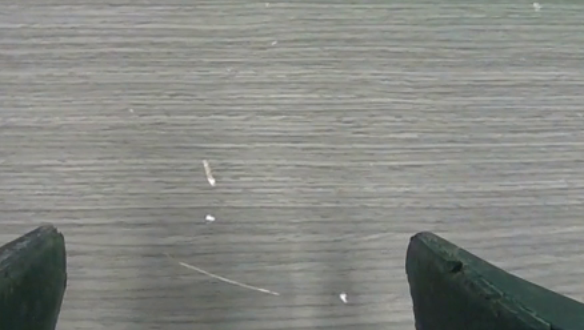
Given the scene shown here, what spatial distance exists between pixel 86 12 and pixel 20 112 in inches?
2.02

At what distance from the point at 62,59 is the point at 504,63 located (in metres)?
0.182

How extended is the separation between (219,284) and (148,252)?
28 millimetres

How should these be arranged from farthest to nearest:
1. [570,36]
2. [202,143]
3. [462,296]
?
[570,36], [202,143], [462,296]

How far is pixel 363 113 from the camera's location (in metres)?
0.232

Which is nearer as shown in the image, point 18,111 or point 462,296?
point 462,296

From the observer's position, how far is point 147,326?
19.4cm

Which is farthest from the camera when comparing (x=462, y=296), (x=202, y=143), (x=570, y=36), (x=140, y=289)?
(x=570, y=36)

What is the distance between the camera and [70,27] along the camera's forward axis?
0.765ft

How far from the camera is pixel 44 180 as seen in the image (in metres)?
0.208

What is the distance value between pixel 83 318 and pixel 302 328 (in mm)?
76

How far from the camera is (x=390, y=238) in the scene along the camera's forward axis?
0.214 meters

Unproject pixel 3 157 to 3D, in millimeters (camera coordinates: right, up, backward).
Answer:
(-110, 3, -210)

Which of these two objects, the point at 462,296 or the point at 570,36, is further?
the point at 570,36

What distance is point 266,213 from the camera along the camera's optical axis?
213 millimetres

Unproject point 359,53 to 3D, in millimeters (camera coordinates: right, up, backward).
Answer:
(27, 46, -242)

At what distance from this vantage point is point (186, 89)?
22.8 cm

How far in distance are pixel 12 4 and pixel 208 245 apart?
0.134 meters

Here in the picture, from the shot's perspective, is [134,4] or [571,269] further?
[134,4]

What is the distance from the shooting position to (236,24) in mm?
242

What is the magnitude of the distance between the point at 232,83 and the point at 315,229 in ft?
0.222

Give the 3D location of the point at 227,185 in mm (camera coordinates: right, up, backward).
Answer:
(-25, -8, -215)

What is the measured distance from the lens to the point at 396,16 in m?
0.251
